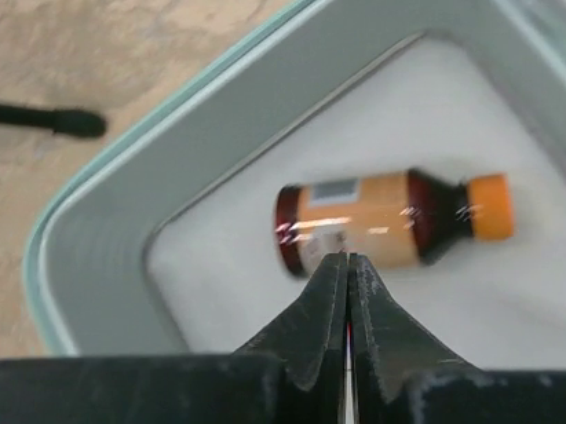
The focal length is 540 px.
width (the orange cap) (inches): 0.6
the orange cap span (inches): 1.0
